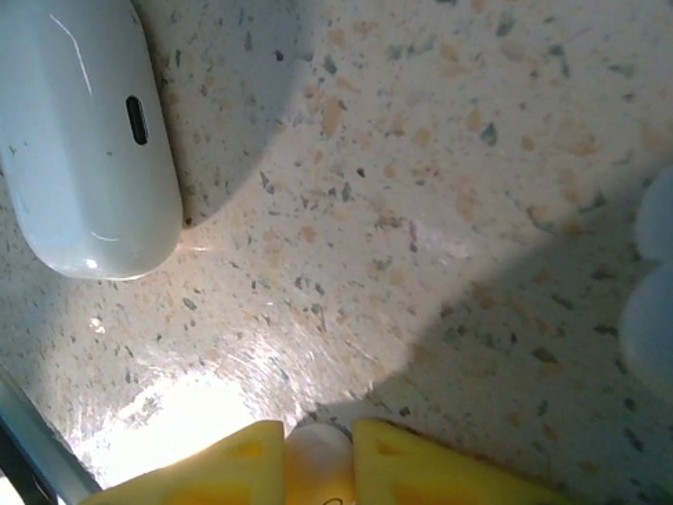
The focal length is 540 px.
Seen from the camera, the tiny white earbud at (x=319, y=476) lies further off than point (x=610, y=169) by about 3cm.
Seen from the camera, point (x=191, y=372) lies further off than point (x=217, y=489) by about 6cm.
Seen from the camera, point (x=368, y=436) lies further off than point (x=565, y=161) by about 2cm.
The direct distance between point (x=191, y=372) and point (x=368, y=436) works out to 6cm.
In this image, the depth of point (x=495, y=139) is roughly 7cm.
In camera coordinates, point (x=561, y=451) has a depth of 7cm.
